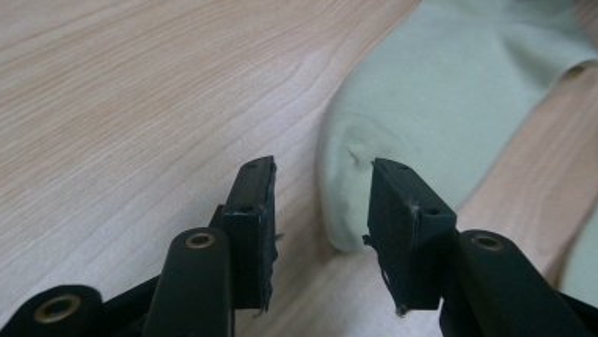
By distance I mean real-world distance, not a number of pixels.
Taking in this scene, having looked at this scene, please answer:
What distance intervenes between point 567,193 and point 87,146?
0.20 metres

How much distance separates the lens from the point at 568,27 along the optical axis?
0.20 meters

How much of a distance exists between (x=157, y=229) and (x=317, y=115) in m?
0.08

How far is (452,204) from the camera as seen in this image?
0.14 m

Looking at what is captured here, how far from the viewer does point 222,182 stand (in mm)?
133

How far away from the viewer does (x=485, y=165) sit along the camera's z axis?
0.496 feet

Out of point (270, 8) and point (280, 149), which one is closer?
point (280, 149)

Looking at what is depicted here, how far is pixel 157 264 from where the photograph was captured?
118 mm

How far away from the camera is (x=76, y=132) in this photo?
0.13 meters

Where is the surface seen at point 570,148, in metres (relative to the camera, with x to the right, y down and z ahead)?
(0.127, -0.009, 0.161)

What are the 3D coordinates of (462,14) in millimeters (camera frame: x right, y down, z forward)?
(90, -84, 189)

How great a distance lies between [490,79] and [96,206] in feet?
0.61

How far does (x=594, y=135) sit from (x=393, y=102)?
10.0cm

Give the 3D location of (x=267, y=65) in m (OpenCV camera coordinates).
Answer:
(-0.015, -0.048, 0.159)

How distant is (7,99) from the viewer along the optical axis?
0.14 metres

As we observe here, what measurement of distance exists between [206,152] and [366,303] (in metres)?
0.08

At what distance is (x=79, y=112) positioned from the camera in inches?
5.43

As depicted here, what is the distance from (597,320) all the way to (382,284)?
6.9 centimetres

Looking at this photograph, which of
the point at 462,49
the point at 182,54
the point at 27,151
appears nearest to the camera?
the point at 27,151

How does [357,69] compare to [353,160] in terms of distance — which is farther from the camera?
[357,69]

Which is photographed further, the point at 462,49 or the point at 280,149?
the point at 462,49

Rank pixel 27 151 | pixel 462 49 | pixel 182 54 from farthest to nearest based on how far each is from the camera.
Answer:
pixel 462 49 > pixel 182 54 > pixel 27 151

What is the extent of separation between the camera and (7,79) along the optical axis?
0.459 ft
